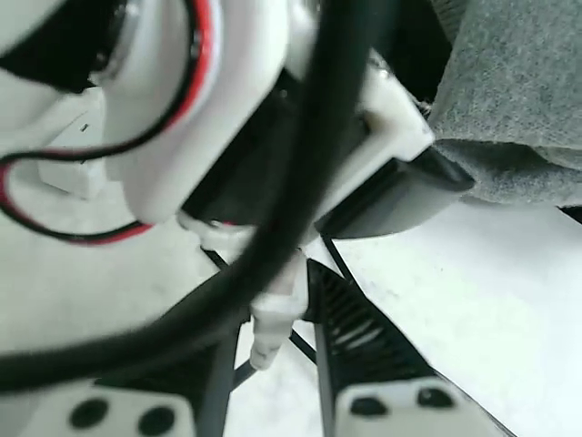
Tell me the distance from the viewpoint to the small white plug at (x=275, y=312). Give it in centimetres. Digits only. 11.6
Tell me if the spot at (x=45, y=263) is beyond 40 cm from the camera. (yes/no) No
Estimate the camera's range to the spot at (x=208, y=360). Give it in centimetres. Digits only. 9.2
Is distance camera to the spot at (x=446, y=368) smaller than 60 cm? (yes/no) Yes
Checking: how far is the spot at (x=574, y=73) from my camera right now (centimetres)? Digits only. 24.9
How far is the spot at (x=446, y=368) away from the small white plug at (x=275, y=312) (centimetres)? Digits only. 17.5
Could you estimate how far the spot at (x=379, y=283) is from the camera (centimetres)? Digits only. 27.0
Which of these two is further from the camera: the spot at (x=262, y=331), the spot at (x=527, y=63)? spot at (x=527, y=63)
